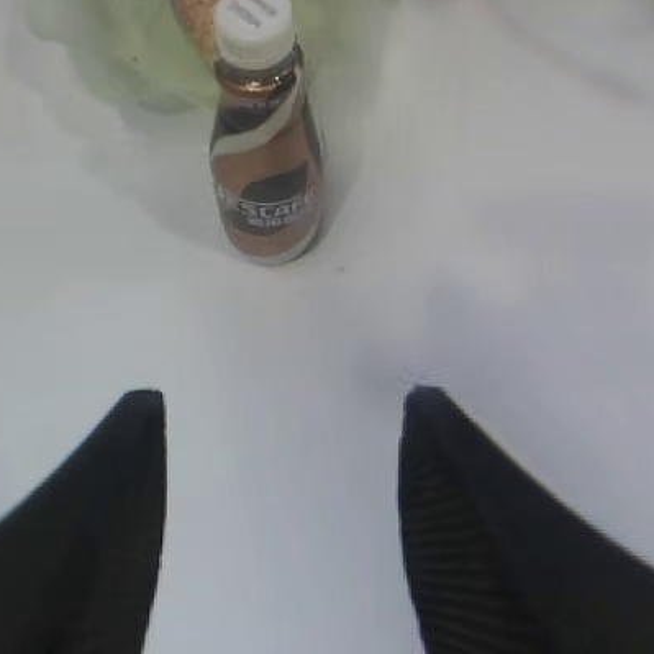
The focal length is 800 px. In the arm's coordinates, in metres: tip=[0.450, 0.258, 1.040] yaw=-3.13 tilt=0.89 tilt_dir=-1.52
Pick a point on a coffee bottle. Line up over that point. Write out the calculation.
Coffee bottle: at (266, 138)
Spot straight below the gripper: (298, 618)
Gap right in the image: about -0.012 m
Gap up in the image: about 0.178 m
Image right, in the arm's axes = (cos(yaw), sin(yaw)) = (cos(-3.13), sin(-3.13)) = (-1.000, -0.012)
Image up, in the arm's axes = (-sin(yaw), cos(yaw)) = (0.012, -1.000)
Move = gap right * image right + gap up * image up = -0.012 * (-1.000, -0.012) + 0.178 * (0.012, -1.000) = (0.014, -0.178) m
Goal = tip + move = (0.450, 0.258) + (0.014, -0.178) = (0.464, 0.080) m
Length of the move = sqrt(0.014^2 + (-0.178)^2) = 0.179 m
Lined up already (within 0.02 m)? 0.179 >= 0.02, so no
